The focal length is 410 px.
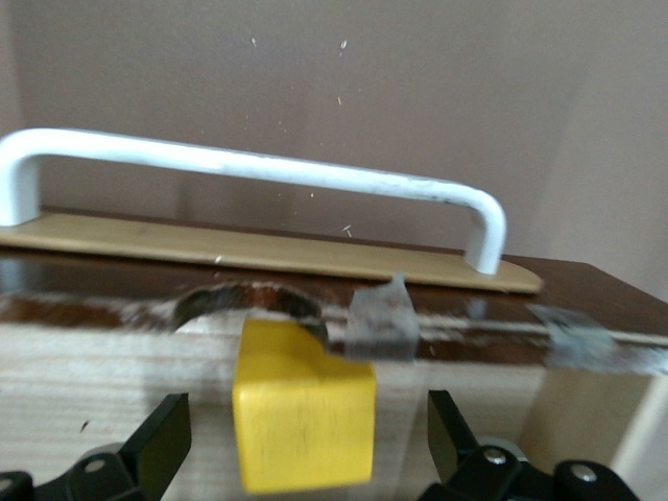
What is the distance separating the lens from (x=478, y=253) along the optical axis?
0.449 ft

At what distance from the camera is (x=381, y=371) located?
18.1 centimetres

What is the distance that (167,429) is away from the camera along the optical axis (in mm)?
129

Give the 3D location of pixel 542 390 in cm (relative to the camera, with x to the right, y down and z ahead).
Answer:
(10.3, 6.9, 20.1)

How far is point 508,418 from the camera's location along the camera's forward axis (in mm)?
204

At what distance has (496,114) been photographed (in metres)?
0.27

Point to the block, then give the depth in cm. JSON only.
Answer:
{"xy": [304, 420], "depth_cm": 13.4}

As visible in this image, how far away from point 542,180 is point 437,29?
0.13 m

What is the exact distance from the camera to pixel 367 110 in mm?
263

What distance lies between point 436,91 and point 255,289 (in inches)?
8.31

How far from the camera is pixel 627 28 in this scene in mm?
263

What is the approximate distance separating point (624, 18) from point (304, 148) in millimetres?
225

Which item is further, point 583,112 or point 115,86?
point 583,112

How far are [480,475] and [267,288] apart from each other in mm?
71

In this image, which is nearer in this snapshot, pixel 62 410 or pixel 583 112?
pixel 62 410

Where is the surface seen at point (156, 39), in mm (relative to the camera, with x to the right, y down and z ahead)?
(-105, -124, 233)

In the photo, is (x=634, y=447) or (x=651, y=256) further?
(x=651, y=256)

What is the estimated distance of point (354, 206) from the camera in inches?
11.21
